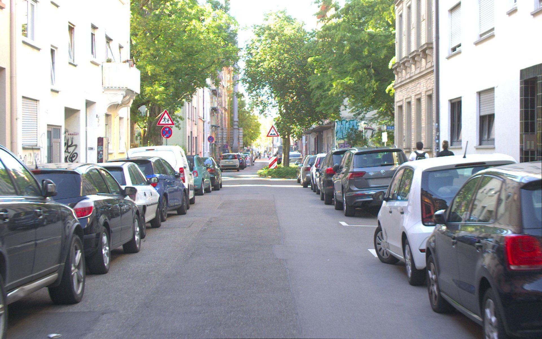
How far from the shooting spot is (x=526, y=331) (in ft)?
21.7

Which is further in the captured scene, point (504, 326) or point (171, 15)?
point (171, 15)

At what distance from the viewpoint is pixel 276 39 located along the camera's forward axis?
6026cm

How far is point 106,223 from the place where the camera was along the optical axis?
12.1 meters

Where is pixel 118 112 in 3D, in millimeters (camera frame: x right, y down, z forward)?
(-6251, -2208, 39990)

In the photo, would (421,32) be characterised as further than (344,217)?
Yes

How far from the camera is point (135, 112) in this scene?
44.4 m

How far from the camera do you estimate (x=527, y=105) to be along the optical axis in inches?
833

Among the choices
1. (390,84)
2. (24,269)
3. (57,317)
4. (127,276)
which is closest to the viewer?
(24,269)

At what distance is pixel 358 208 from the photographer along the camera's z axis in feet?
76.9

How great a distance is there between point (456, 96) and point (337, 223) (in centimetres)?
1064

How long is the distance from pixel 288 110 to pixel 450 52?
33952mm

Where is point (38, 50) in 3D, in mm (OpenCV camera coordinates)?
(-6179, -3071, 25905)

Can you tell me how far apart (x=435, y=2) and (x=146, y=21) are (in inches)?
857

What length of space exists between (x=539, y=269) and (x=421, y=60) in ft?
97.4

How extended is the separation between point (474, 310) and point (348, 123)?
228 ft

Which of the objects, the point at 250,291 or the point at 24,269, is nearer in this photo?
the point at 24,269

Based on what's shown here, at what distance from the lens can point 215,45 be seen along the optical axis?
165ft

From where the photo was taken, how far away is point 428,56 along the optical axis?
34.4 m

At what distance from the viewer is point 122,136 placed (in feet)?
134

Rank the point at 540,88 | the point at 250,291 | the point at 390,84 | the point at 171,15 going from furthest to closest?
the point at 171,15 > the point at 390,84 > the point at 540,88 > the point at 250,291

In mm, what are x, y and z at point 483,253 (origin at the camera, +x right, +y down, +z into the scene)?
(1520, 617, 6846)

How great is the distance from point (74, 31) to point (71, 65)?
123cm
